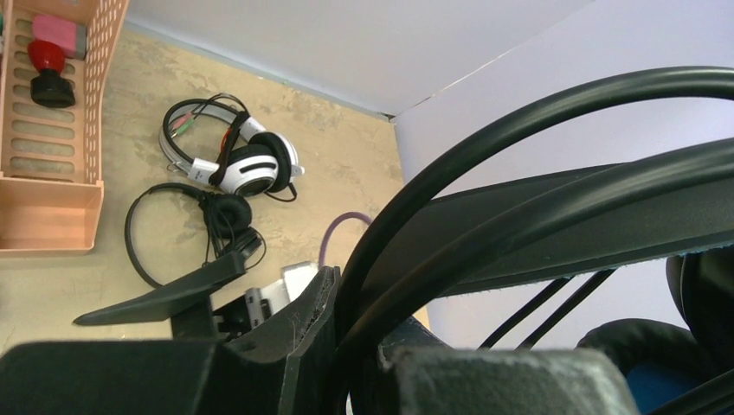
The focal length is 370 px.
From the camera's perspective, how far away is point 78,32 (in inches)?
19.50

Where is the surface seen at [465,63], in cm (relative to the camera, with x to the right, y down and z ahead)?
(21.6, -34.4, 86.3)

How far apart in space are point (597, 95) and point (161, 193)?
58.5 cm

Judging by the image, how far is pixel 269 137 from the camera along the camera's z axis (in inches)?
23.91

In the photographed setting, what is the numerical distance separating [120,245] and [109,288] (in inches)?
2.21

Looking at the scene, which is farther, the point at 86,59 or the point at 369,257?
the point at 86,59

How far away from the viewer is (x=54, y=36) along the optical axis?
0.475 m

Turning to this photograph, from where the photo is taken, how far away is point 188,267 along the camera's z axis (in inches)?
21.29

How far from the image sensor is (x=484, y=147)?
0.086 metres

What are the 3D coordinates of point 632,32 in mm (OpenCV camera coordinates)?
(478, -329, 677)

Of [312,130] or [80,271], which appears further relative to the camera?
[312,130]

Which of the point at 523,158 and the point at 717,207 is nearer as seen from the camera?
the point at 717,207

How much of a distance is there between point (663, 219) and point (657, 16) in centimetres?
79.8

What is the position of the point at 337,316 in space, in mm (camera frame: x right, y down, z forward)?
(-9, 27, 96)

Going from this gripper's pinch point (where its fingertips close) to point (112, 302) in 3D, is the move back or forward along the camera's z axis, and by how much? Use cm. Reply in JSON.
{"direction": "forward", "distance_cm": 31.7}

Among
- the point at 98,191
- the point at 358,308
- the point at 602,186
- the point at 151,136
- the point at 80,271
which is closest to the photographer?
the point at 602,186

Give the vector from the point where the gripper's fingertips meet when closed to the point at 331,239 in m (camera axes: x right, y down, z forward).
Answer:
(-0.077, 0.032, 0.609)

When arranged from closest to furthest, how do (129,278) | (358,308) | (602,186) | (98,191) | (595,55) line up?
(602,186) → (358,308) → (98,191) → (129,278) → (595,55)

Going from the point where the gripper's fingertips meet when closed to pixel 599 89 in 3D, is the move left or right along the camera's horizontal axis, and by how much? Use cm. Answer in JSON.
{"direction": "right", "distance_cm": 5.7}

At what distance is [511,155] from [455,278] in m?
0.804

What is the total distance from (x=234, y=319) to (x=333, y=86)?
65.4 centimetres

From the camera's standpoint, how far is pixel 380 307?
0.262 feet

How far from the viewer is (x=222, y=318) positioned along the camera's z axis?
0.324 metres

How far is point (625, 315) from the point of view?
0.648 meters

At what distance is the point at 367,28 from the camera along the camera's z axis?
698 mm

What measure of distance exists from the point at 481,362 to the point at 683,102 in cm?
80.2

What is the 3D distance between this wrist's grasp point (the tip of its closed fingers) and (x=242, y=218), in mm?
452
